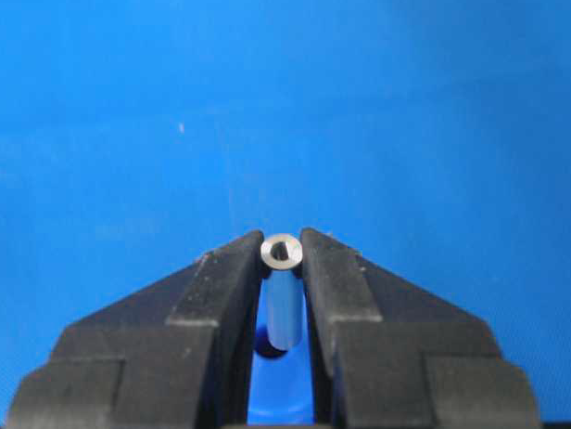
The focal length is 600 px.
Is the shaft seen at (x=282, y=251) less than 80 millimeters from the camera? No
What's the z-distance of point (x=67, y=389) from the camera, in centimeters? Approximately 7.4 centimeters.
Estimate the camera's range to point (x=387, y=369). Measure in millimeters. It's 79 millimeters away.
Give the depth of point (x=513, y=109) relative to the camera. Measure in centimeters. The depth is 29.8 centimeters.
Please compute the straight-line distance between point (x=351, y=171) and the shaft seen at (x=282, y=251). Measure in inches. Looks like 5.1 inches.
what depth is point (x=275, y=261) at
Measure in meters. About 0.156 meters from the camera.
